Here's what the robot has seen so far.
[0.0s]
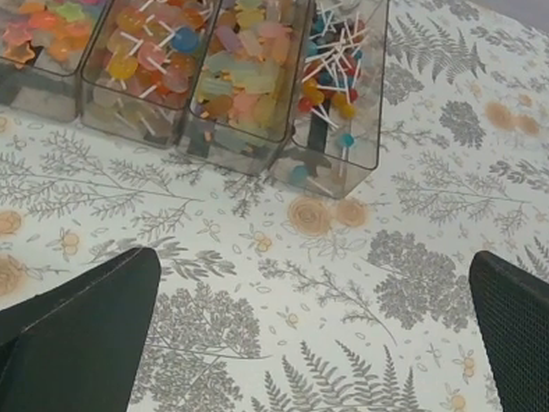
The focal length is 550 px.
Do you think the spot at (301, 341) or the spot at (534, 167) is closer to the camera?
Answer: the spot at (301, 341)
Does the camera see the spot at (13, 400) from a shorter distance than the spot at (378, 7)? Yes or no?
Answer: yes
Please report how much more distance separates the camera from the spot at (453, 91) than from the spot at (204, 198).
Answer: around 6.0 inches
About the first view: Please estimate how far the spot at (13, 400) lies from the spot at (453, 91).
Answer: around 23.4 inches
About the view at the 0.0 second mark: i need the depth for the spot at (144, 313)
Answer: around 5.7 inches
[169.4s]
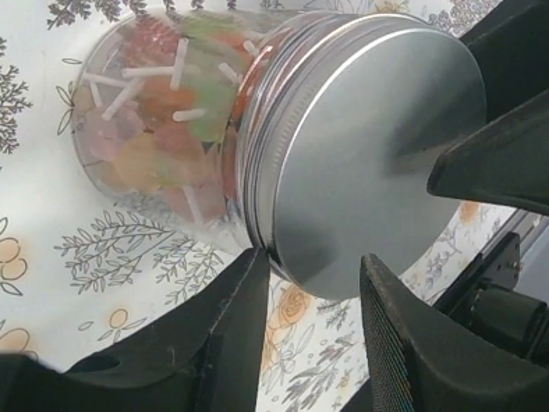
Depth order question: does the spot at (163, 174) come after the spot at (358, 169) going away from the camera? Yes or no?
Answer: yes
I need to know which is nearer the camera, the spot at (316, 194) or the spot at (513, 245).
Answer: the spot at (316, 194)
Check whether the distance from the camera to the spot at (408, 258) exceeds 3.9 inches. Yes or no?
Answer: yes
